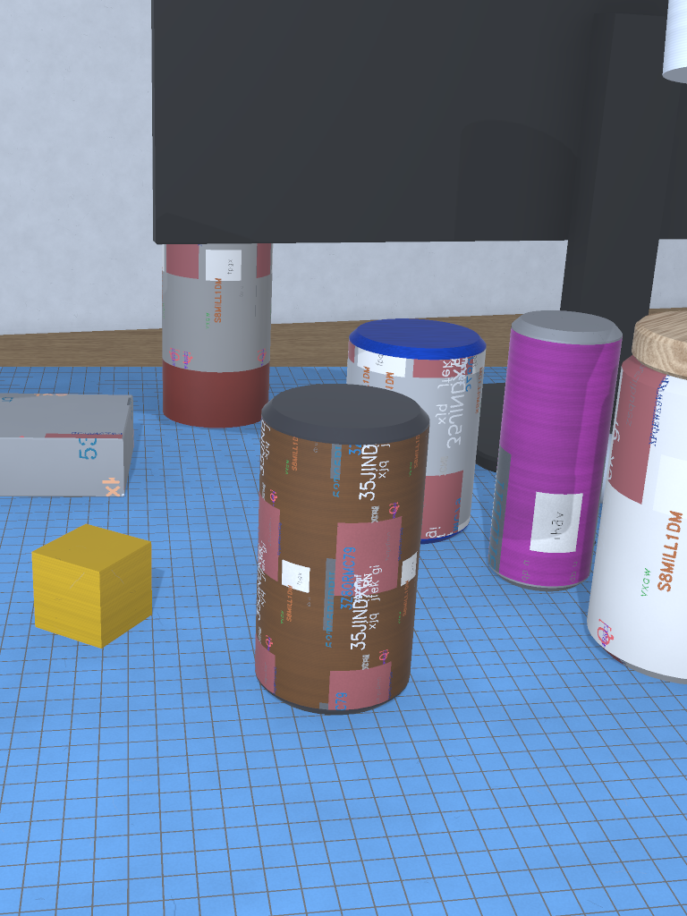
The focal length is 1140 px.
Am I right that the can @ <338, 545> is closer to the camera than the point at <367, 380>, or not? Yep.
how far away is the block @ <92, 584> from the point at <137, 165>
A rough figure will do. Don't use digits. Three thousand four hundred fifteen millimetres.
The block @ <92, 584> and the point at <216, 235>: which one is nearer to the camera? The block @ <92, 584>.
I'm wondering how far the can @ <338, 545> is from the point at <216, 235>. A rough figure will do. Don't use digits. Three hundred twenty millimetres.
